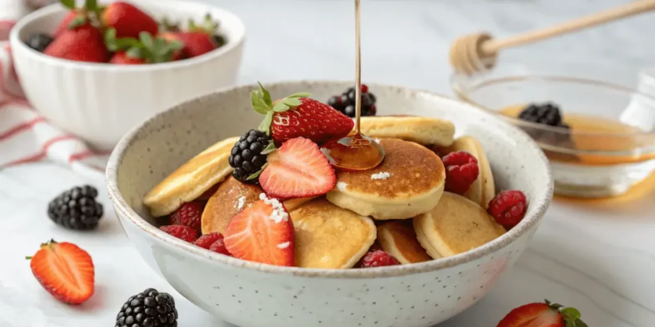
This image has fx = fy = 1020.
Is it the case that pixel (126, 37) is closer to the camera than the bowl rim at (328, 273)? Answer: no
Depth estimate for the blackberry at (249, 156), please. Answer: 43.0 cm
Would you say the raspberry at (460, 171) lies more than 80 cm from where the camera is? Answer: no
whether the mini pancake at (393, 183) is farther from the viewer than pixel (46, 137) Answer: no
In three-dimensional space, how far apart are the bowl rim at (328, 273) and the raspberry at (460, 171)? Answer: 10.8 cm
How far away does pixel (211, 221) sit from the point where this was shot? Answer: 43.8 cm
